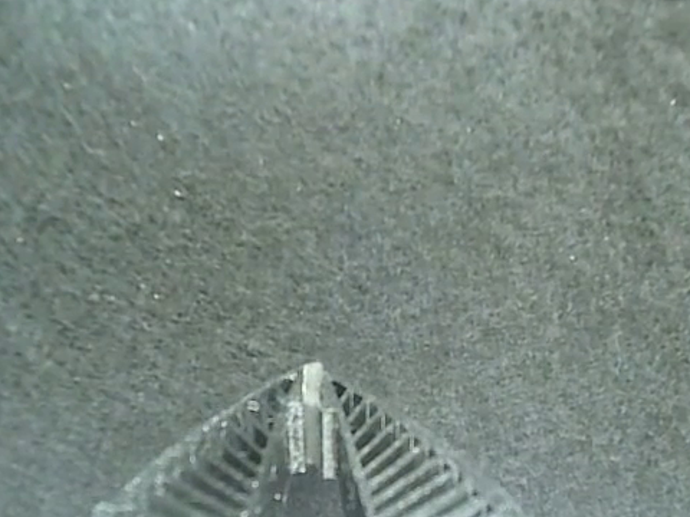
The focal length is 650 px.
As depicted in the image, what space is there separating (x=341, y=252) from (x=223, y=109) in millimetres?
41

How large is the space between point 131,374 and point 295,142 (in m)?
0.064

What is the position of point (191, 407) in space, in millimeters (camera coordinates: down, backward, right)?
(34, -151, -35)

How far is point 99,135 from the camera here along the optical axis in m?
0.148

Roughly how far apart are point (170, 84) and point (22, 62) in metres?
0.031

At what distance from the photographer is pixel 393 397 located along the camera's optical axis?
15.3 centimetres

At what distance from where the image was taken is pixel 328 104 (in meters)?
0.150

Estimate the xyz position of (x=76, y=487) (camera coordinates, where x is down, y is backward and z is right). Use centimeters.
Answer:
(5.2, -15.0, -6.1)

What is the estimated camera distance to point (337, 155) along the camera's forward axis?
15.0cm

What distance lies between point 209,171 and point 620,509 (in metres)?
0.127

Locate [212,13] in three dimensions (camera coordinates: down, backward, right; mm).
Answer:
(-54, -147, -29)

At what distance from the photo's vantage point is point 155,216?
149 millimetres

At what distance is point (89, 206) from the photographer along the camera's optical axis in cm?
14.8

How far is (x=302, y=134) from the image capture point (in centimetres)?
15.0

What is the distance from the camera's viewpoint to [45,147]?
147mm

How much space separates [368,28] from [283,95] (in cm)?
2.4

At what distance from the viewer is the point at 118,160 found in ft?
0.486
